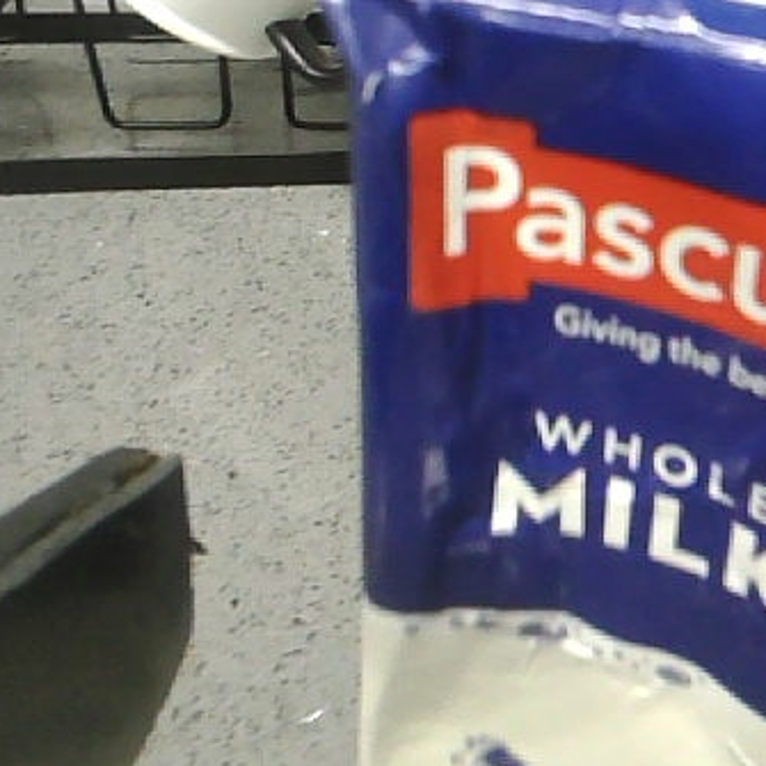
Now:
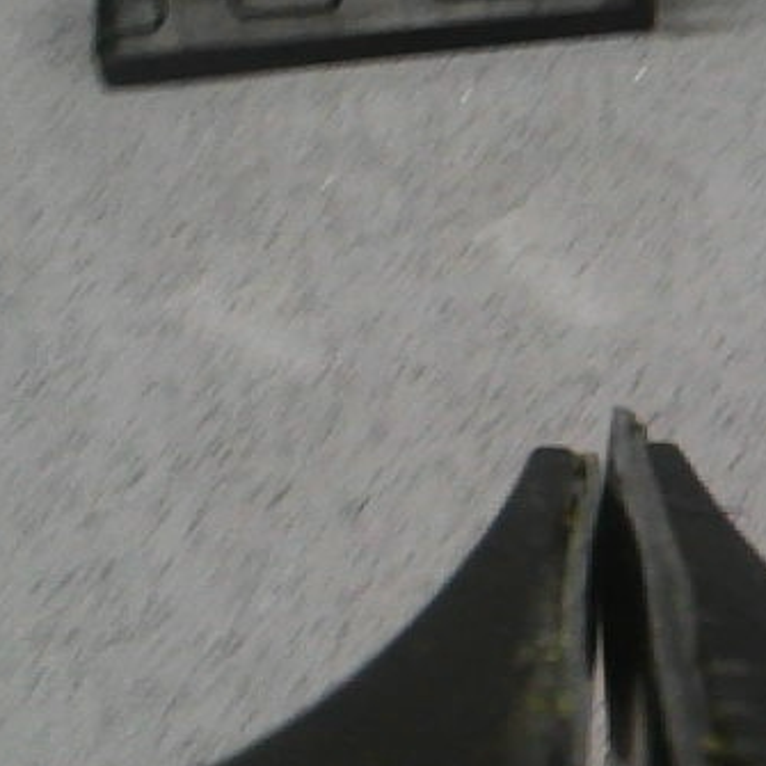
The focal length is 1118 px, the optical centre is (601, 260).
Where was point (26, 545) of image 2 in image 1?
out of view
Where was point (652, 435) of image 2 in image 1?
hidden
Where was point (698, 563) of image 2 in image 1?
on the gripper
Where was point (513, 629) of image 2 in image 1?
on the gripper
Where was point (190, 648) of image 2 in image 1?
out of view
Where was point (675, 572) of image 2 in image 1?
on the gripper
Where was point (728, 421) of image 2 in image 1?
hidden
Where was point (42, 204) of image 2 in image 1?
out of view
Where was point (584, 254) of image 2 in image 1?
hidden
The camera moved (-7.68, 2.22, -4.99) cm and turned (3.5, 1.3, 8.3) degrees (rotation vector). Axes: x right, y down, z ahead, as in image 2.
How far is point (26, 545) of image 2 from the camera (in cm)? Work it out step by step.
Match in image 1: out of view, so can't triangulate
Depth by eye ≈ 31.9 cm
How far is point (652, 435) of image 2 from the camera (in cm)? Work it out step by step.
Match in image 1: hidden, so can't triangulate
Depth by eye ≈ 36.0 cm
